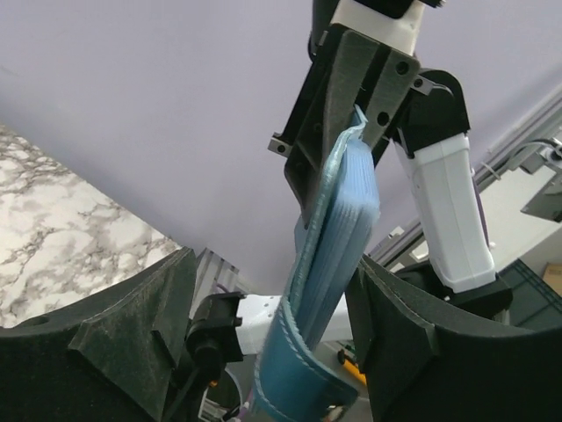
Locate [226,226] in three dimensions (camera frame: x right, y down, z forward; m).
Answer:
(-0.121, 0.023, 0.733)

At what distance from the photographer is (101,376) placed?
0.238ft

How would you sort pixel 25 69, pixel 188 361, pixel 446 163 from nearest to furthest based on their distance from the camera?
pixel 446 163, pixel 188 361, pixel 25 69

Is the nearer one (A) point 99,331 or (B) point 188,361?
(A) point 99,331

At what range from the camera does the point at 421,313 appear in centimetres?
8.0

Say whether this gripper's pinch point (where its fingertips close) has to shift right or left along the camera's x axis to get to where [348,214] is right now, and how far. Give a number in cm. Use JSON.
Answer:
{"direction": "right", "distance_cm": 2.4}

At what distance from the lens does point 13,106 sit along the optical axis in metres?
0.633

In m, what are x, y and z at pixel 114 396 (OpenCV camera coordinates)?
(-0.039, 0.042, 0.078)

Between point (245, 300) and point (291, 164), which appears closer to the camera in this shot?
point (291, 164)

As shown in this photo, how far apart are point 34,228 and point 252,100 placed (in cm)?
40.4

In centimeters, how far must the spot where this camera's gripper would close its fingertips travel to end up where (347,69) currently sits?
12.7

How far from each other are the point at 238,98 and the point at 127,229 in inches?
12.50

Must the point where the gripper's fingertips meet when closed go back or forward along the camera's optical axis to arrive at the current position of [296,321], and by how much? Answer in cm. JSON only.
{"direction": "back", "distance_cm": 4.2}

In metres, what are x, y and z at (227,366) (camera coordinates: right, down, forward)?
(-0.094, 0.252, 0.572)

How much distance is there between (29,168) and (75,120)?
12.5 centimetres

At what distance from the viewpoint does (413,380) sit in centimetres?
7.0

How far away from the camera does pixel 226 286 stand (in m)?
0.720

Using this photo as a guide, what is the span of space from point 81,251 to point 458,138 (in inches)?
21.27

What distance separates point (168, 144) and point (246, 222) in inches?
8.65

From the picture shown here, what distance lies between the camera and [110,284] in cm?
52.8

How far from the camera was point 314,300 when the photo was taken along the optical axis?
0.103 m

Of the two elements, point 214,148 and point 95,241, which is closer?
point 95,241

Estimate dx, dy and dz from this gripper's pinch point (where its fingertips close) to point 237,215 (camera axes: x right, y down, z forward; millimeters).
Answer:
(-90, -18, 573)

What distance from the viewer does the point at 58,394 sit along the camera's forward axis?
0.061 m

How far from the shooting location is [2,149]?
570 millimetres

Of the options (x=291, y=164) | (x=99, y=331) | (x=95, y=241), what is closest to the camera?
(x=99, y=331)
